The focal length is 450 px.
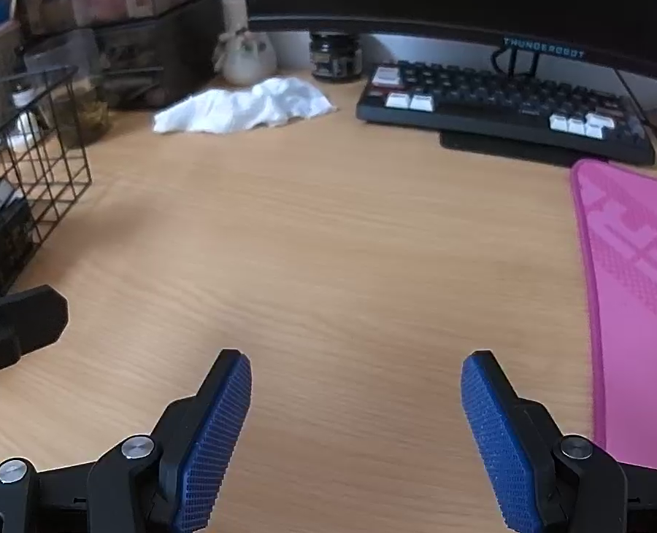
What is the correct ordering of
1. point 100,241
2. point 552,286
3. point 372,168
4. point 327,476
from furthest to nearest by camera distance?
point 372,168 → point 100,241 → point 552,286 → point 327,476

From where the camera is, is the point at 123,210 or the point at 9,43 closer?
the point at 123,210

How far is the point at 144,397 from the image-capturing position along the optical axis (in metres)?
0.232

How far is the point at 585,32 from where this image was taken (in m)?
0.297

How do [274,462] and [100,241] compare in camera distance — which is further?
[100,241]

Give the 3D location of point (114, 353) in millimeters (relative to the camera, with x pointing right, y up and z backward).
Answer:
(-133, -55, -254)

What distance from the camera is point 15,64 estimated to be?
0.456 m

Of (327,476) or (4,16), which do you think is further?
(4,16)

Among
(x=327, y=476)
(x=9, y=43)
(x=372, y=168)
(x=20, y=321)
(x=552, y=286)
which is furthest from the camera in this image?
(x=9, y=43)

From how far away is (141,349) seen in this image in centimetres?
25.5

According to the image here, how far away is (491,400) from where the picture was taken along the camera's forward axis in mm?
93

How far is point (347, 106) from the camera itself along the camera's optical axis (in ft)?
1.529

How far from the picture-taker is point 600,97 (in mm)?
406

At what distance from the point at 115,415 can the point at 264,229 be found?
16.8 centimetres

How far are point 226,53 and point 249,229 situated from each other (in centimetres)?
30.3

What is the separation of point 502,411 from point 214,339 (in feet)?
0.657

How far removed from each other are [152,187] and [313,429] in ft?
0.880

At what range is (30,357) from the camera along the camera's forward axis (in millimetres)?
250

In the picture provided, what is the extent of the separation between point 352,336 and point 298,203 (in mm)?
132

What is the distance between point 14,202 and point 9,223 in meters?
0.023

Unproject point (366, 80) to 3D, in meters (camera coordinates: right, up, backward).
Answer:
(0.045, 0.228, -0.518)

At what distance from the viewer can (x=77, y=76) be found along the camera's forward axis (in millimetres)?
406

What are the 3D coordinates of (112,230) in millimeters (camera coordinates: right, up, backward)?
(-177, 27, -337)
